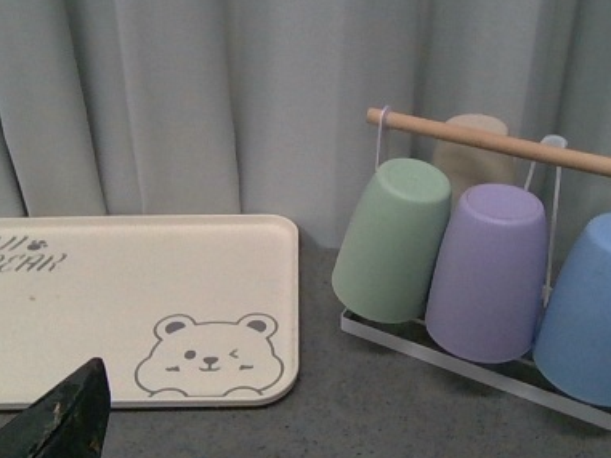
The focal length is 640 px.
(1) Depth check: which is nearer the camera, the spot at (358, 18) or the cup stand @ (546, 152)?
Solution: cup stand @ (546, 152)
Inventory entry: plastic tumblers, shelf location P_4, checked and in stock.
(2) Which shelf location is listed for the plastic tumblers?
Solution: The plastic tumblers are listed at shelf location P_4.
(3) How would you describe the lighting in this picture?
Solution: The lighting is soft and rather dim, with no harsh glare.
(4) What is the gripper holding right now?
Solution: Nothing that can be seen
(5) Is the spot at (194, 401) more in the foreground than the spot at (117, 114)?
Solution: Yes
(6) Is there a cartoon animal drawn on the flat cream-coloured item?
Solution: Yes, a winking bear is drawn on it.
